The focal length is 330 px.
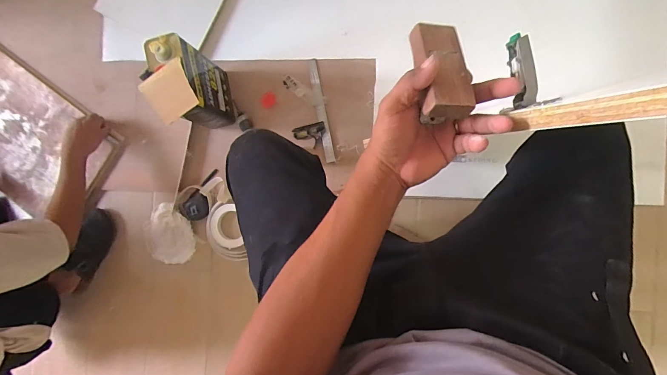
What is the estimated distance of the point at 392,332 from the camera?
0.337m

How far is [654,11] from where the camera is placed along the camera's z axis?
853 mm

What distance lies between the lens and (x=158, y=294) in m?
1.170

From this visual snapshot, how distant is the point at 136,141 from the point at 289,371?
99.1cm

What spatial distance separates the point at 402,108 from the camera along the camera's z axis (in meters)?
0.333

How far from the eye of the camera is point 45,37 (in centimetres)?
101.2

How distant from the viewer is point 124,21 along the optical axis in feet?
3.450

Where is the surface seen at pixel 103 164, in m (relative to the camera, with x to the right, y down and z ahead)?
(-0.712, -0.072, 1.028)

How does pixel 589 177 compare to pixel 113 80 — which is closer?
pixel 589 177

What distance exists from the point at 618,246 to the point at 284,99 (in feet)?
2.715

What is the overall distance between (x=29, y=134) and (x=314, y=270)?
1214 millimetres

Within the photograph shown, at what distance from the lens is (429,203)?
95.0cm

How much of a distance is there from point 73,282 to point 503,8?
57.91 inches

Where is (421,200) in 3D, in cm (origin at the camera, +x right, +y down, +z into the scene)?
(25.3, 3.7, 95.4)

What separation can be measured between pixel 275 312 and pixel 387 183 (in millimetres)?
169

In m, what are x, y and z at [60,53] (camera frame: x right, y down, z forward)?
(-0.832, -0.409, 1.014)

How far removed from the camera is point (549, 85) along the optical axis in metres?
0.976

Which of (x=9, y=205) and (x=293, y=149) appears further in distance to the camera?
(x=9, y=205)

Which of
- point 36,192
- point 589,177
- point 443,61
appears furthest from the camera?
point 36,192

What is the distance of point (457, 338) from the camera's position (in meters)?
0.321

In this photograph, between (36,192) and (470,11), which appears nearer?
(470,11)

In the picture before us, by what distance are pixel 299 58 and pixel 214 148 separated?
0.369 meters

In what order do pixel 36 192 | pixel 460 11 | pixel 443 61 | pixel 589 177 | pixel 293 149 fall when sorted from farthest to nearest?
pixel 36 192 → pixel 460 11 → pixel 293 149 → pixel 589 177 → pixel 443 61
